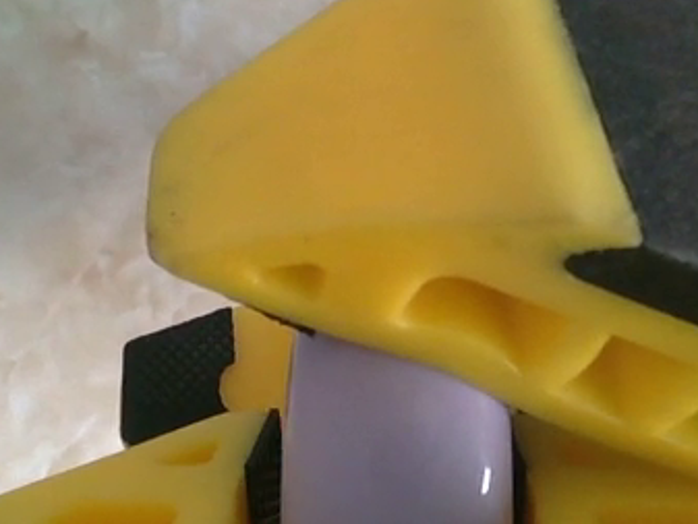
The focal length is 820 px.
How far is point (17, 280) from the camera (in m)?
0.24
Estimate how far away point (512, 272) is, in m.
0.06
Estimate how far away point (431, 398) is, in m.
0.07
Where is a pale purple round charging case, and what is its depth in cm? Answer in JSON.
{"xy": [396, 504], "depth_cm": 6.7}
